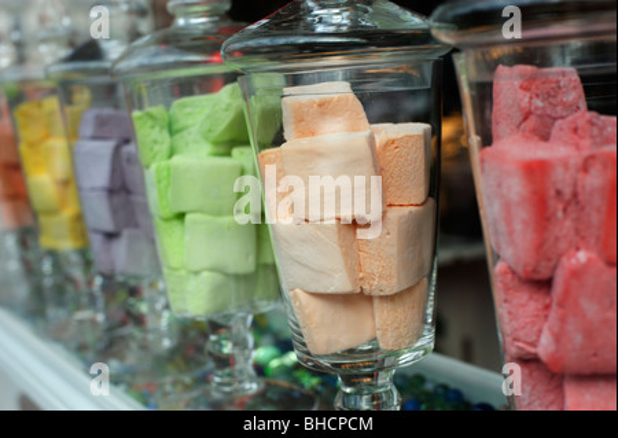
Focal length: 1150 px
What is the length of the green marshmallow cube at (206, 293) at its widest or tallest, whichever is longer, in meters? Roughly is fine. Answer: Roughly 0.05m.
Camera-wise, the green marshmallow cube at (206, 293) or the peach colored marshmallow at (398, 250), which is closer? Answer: It looks like the peach colored marshmallow is nearer.
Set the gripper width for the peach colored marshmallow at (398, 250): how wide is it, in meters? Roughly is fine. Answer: Around 0.04m, I'd say.
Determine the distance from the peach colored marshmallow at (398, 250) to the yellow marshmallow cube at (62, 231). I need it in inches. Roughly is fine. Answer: I'd say 19in.
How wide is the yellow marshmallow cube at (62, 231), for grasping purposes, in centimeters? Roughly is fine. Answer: roughly 4cm
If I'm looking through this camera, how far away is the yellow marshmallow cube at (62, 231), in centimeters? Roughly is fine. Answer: Depth: 94cm.
